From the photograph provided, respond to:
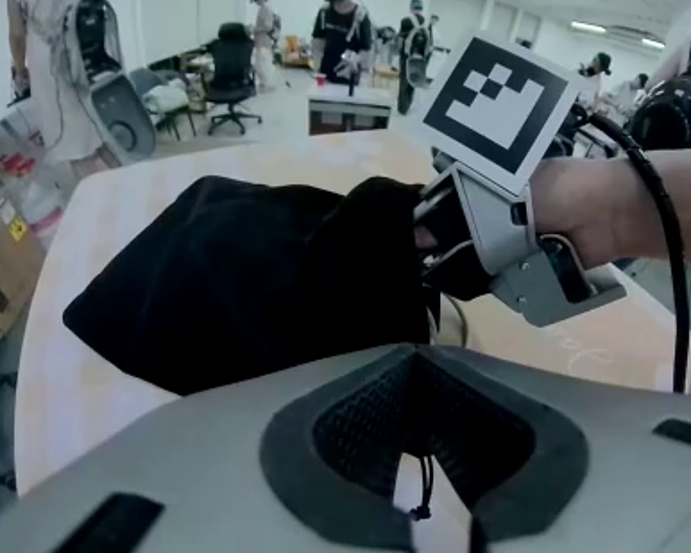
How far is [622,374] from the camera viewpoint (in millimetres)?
194

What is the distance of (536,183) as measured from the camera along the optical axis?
10.7cm

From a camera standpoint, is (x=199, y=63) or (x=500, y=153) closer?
(x=500, y=153)

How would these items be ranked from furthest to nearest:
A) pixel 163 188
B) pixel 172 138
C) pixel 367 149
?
pixel 172 138 → pixel 367 149 → pixel 163 188

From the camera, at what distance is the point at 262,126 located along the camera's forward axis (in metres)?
2.874

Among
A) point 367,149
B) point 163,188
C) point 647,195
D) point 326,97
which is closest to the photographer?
point 647,195

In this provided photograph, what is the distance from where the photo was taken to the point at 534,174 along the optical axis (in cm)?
10.8

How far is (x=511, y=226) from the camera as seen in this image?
0.104 meters

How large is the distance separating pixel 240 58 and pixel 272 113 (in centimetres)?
81.6

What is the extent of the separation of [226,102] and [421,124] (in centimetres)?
314.6

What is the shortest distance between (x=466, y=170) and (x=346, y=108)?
1871 millimetres

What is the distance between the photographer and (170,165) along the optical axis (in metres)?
0.405

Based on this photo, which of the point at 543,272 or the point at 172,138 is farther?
the point at 172,138

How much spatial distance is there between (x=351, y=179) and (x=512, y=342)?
31.4 centimetres

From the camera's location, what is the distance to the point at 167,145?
241.7 cm

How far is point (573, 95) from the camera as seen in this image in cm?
7.1

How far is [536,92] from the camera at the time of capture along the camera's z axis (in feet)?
0.261

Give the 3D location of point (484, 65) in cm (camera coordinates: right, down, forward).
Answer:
(6.0, -9.6, 8.8)

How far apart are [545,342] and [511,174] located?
22.0 centimetres

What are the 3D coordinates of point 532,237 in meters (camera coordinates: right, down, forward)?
(0.083, -0.015, 0.102)

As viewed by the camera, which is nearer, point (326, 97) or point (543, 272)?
point (543, 272)

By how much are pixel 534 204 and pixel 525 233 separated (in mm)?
23

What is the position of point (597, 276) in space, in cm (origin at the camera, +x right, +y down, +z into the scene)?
(14.7, 0.8, 12.0)
